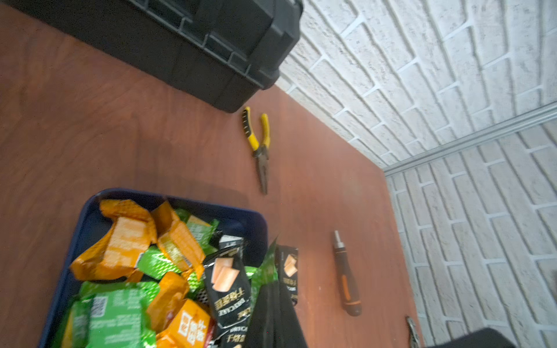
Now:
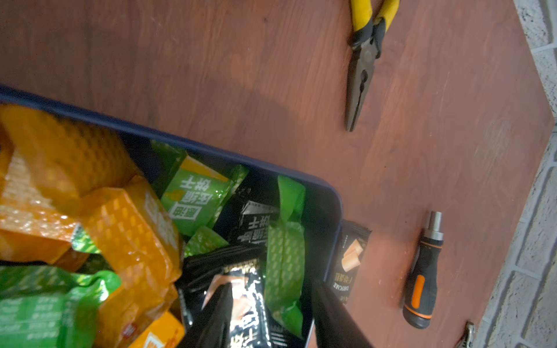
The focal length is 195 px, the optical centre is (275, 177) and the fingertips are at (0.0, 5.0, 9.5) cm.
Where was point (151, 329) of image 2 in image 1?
[183, 308]
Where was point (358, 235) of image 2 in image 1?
[290, 252]
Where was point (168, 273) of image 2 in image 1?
[199, 257]
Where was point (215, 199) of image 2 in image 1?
[205, 236]
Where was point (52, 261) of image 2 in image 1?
[129, 276]
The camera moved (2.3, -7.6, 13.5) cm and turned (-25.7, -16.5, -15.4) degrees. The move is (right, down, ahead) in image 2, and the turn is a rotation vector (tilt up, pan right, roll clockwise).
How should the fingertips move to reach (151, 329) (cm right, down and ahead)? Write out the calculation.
Same point in image 1: (183, 308)
Lens distortion: small
Without the rotation = (183, 308) rotated by (25.7, 16.5, 15.4) degrees = (239, 184)
Disparity in y = 184 - 329 = -145 px
Pixels from centre = 184 - 177 = 7 px
Depth = (focal length · move down - pixels from centre · move ahead) / disparity = (195 · (-7.6) - 7 · 13.5) / (-145) = (-1482 - 94.5) / (-145) = -1576.5 / (-145) = 10.9 cm
Right of the camera ≈ -7.0 cm
Down from the camera ≈ 8.0 cm
Offset = (right, down, depth) - fingertips = (-7.0, 8.0, 10.9) - (0.0, 5.0, 9.5) = (-7.0, 3.0, 1.4) cm
Is that point where the fingertips would close? no
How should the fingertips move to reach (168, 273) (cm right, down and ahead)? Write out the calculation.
Same point in image 1: (199, 257)
Lens distortion: small
Without the rotation = (199, 257) rotated by (25.7, 16.5, 15.4) degrees = (256, 151)
Disparity in y = 151 - 273 = -122 px
Pixels from centre = 151 - 177 = -26 px
Depth = (focal length · move down - pixels from centre · move ahead) / disparity = (195 · (-7.6) - (-26) · 13.5) / (-122) = (-1482 - (-351)) / (-122) = -1131 / (-122) = 9.3 cm
Right of the camera ≈ -5.1 cm
Down from the camera ≈ 4.3 cm
Offset = (right, down, depth) - fingertips = (-5.1, 4.3, 9.3) - (0.0, 5.0, 9.5) = (-5.1, -0.7, -0.2) cm
Is that point where the fingertips would close? no
